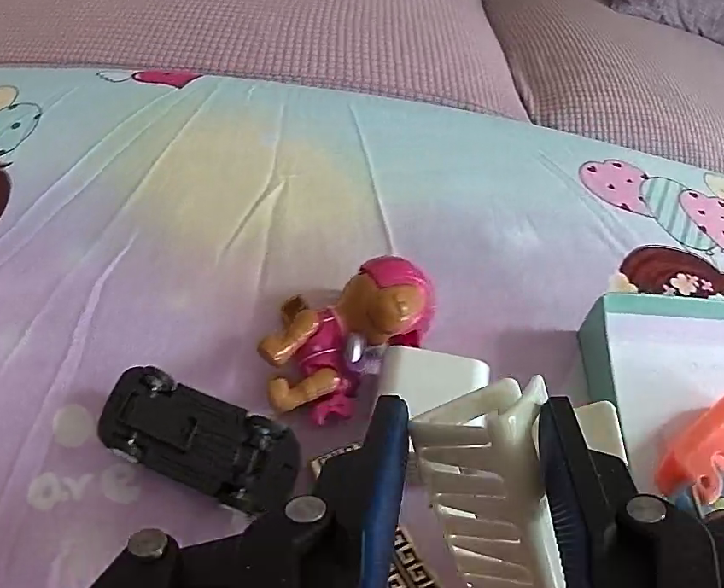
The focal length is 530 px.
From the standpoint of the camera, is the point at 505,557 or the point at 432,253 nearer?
the point at 505,557

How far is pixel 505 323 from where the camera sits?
0.793ft

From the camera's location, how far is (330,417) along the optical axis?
7.86 inches

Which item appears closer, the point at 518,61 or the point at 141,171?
the point at 141,171

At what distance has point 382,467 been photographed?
0.096 m

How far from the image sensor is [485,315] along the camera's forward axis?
24.3 centimetres

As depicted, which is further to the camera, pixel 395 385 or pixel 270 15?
pixel 270 15

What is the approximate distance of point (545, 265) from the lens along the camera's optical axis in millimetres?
268

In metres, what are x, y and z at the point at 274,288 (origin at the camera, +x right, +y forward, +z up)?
(-0.040, 0.239, 0.003)

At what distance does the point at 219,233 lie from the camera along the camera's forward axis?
254 mm

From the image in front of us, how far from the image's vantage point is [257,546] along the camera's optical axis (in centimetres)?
7.4

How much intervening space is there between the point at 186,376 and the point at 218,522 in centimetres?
6.1

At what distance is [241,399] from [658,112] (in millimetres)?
470

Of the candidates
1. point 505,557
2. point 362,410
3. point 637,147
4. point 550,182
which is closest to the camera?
point 505,557

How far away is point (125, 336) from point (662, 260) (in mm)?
298

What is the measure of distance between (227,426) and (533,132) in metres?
0.297

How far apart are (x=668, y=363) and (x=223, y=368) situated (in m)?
0.213

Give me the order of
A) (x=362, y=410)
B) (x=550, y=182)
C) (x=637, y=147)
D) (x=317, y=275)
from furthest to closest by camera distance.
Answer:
(x=637, y=147), (x=550, y=182), (x=317, y=275), (x=362, y=410)

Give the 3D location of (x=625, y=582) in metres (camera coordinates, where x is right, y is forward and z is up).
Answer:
(0.037, 0.062, -0.044)

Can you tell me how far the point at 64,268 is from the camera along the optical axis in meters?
0.227

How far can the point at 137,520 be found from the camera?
0.169 m

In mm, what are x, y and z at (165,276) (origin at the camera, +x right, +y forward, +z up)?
(-93, 234, 8)

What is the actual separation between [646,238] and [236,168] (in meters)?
0.253
